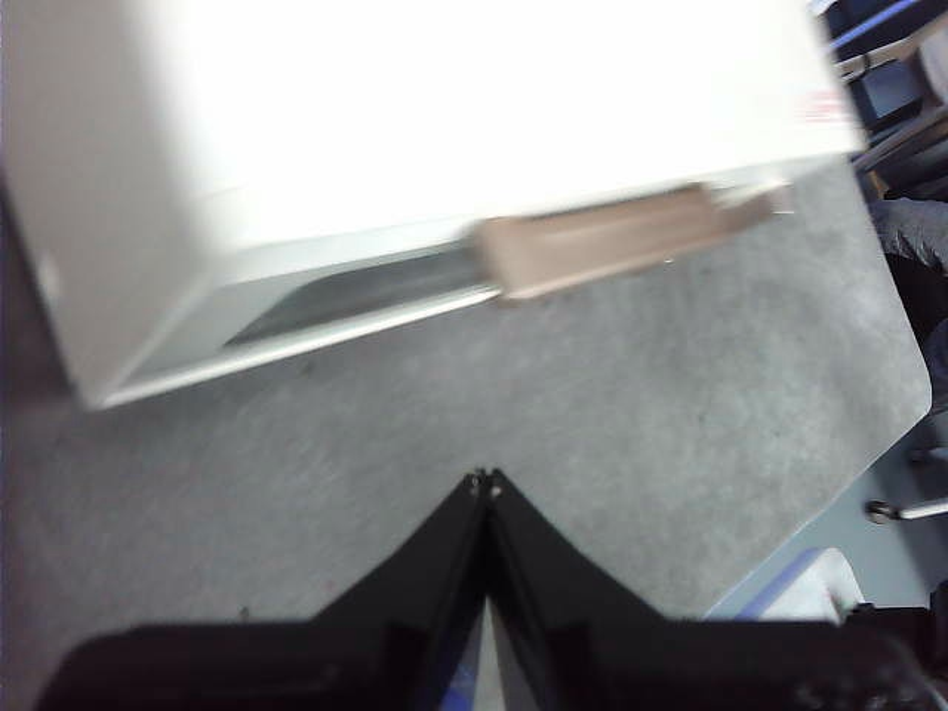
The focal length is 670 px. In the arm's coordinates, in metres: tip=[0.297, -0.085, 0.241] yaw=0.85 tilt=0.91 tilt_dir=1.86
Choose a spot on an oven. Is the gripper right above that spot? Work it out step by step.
Oven: pixel (446, 165)
Going straight down, the gripper lands at: (193, 583)
Offset right in the picture: about 0.005 m
Offset up in the picture: about 0.096 m
Picture right, in the arm's axes = (cos(yaw), sin(yaw)) = (cos(0.85), sin(0.85)) = (0.660, 0.751)
Picture up, in the arm's axes = (-sin(yaw), cos(yaw)) = (-0.751, 0.660)
Move = offset right * picture right + offset up * picture up = 0.005 * (0.660, 0.751) + 0.096 * (-0.751, 0.660) = (-0.069, 0.067) m
New position = tip + move = (0.297, -0.085) + (-0.069, 0.067) = (0.228, -0.018) m
Distance to move = sqrt((-0.069)^2 + 0.067^2) = 0.096 m
Lined up (within 0.02 m)? 0.096 >= 0.02, so no
